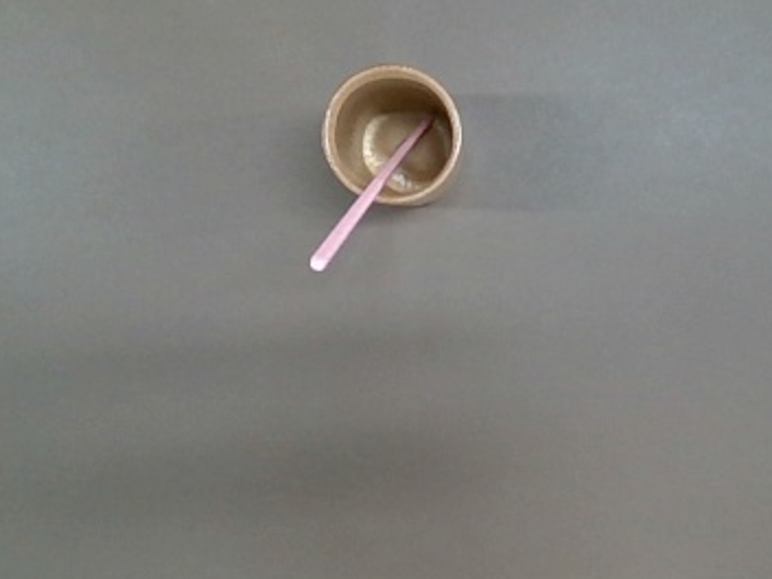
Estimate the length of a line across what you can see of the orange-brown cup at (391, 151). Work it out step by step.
Actual size ~ 8.2 cm
Endpoints: (391, 66), (391, 204)
Apparent size = 204 - 66 = 138 px
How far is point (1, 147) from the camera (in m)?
0.618
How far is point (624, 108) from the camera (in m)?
0.606
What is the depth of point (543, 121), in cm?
60.8
